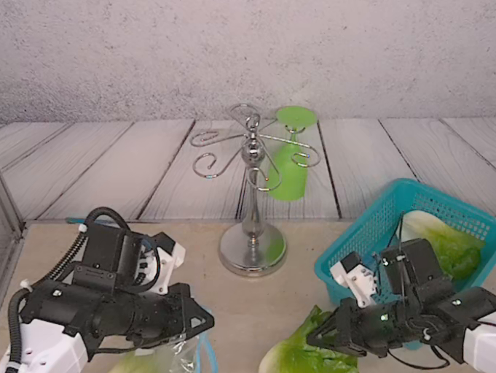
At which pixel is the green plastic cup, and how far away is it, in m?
(288, 169), 1.083 m
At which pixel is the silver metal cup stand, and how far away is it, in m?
(258, 159), 0.976 m
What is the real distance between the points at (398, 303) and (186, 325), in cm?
27.5
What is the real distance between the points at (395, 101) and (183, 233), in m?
0.52
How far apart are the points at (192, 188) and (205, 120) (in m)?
0.18
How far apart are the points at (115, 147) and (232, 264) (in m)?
0.34
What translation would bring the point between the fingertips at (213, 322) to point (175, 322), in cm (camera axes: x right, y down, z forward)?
-4.0, -1.1, -9.5
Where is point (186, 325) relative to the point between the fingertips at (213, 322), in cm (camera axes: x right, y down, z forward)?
-2.5, -0.8, -10.7
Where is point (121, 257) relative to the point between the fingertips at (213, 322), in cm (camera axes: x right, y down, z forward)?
-9.4, -9.1, -15.1
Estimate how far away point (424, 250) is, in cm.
67.5
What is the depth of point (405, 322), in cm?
69.6
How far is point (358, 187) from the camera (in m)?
1.21
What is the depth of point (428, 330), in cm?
62.0
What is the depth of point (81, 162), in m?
1.16
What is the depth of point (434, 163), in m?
1.17
